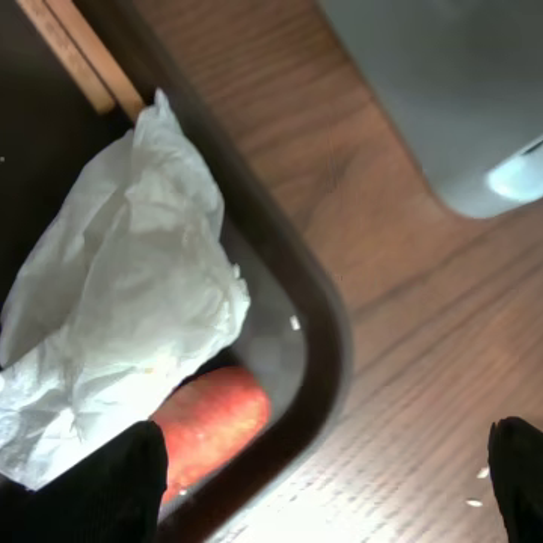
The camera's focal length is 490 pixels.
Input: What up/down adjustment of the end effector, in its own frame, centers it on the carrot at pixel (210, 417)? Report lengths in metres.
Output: Shift 0.04 metres down.
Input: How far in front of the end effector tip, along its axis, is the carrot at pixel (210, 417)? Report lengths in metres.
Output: 0.05 metres.
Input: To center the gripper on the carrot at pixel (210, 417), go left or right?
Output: It's left for the carrot at pixel (210, 417).
